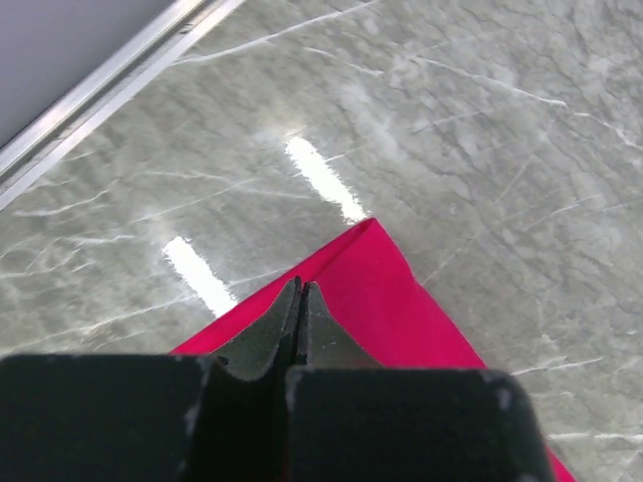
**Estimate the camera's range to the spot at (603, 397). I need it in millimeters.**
I'd estimate 233 millimeters.

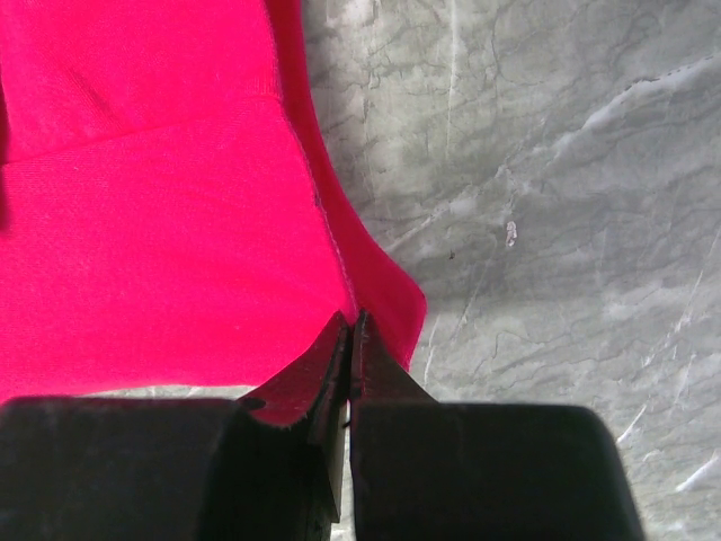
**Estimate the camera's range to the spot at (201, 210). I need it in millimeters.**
I'd estimate 147 millimeters.

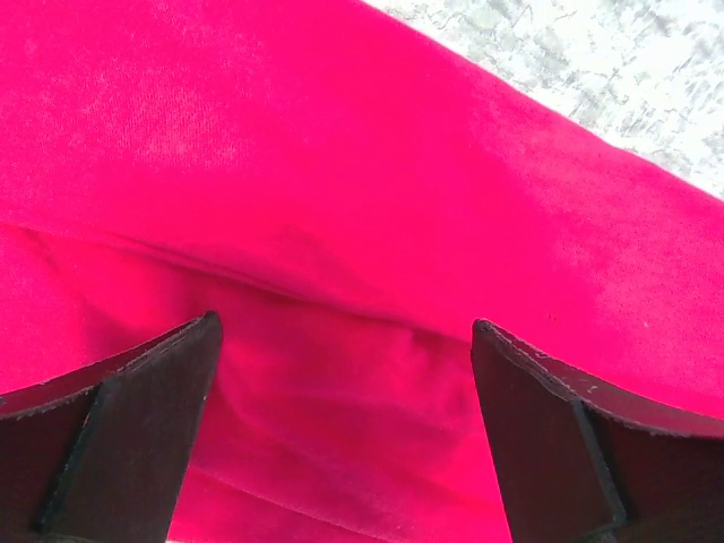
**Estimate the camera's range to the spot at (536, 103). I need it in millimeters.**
I'd estimate 175 millimeters.

